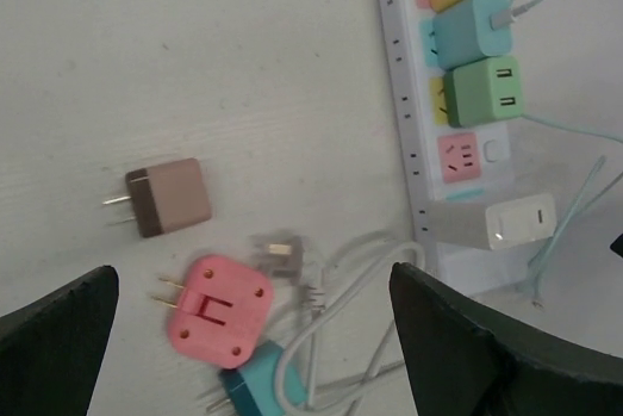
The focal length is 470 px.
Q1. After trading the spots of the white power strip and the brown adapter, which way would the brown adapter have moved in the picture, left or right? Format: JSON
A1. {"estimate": "right"}

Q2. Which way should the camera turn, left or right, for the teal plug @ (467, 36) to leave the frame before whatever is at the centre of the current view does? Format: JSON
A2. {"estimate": "left"}

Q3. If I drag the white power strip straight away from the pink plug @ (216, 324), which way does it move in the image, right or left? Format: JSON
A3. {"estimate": "right"}

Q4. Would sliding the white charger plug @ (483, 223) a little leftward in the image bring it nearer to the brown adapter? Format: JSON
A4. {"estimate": "yes"}

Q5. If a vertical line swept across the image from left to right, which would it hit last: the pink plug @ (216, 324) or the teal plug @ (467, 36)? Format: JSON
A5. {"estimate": "the teal plug"}

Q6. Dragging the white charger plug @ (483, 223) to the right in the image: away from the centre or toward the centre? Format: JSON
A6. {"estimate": "away from the centre"}

